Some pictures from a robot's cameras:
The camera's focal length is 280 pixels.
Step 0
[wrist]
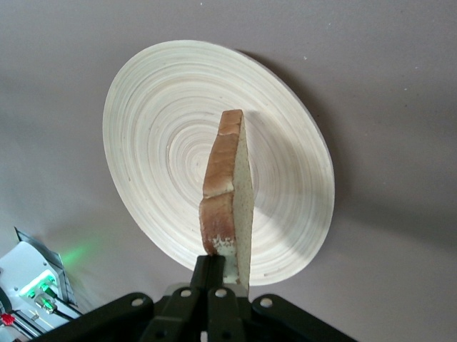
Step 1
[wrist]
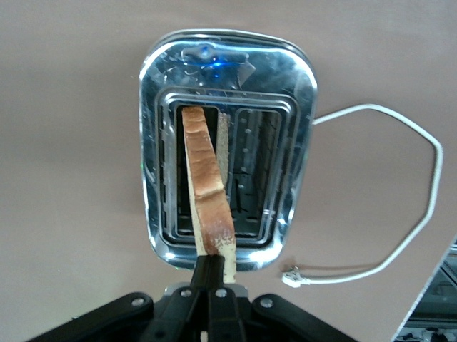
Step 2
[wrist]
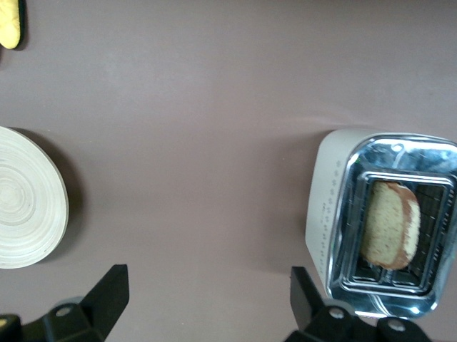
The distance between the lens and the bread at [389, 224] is 32.3 centimetres.
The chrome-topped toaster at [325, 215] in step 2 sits 39.7 centimetres from the camera.
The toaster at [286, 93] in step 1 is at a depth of 22.4 centimetres.
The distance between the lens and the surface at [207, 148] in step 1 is 19.3 centimetres.
